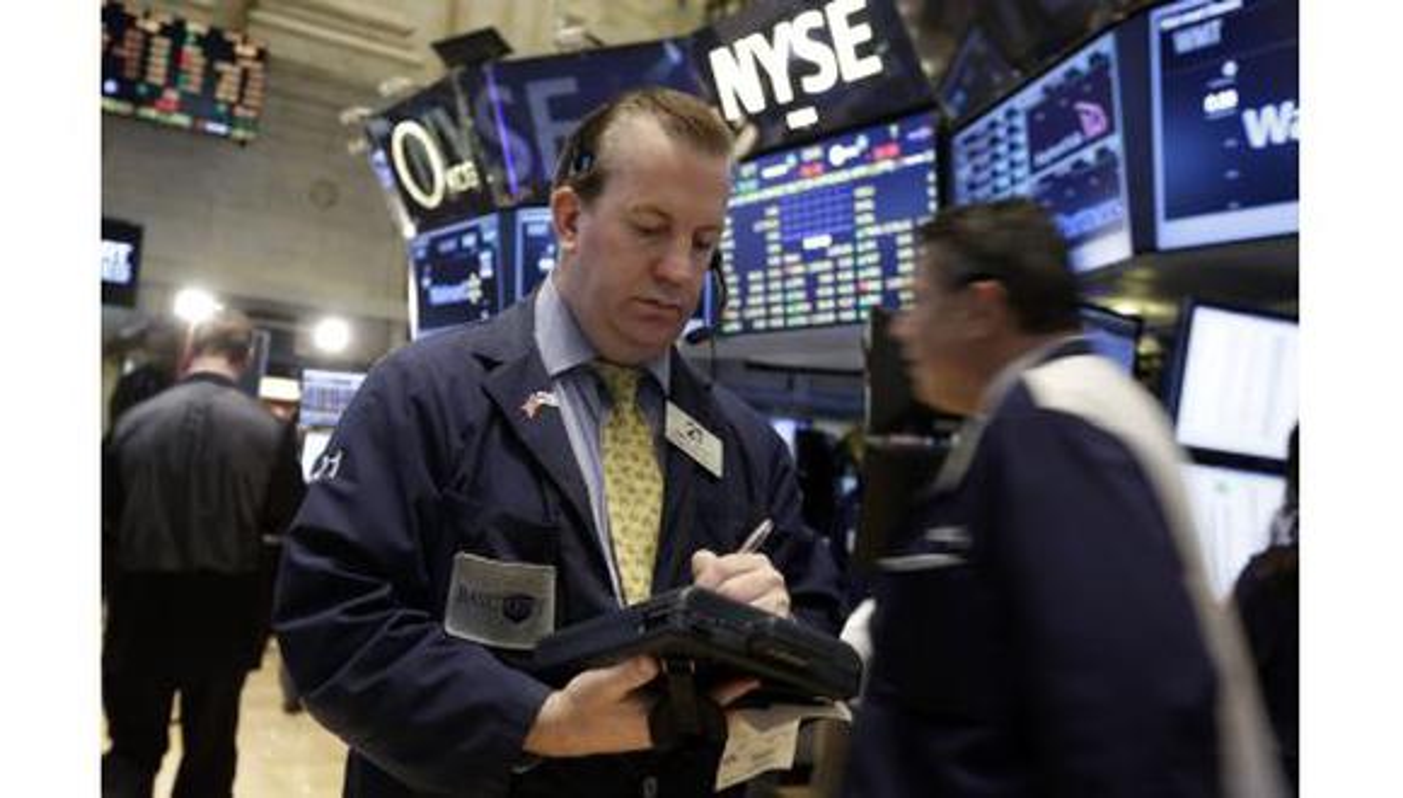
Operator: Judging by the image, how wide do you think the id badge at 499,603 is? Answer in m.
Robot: About 0.10 m.
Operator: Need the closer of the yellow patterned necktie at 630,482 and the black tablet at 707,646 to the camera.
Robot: The black tablet.
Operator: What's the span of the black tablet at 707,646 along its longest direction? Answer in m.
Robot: About 0.29 m.
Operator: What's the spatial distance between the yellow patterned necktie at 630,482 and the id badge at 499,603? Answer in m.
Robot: About 0.21 m.
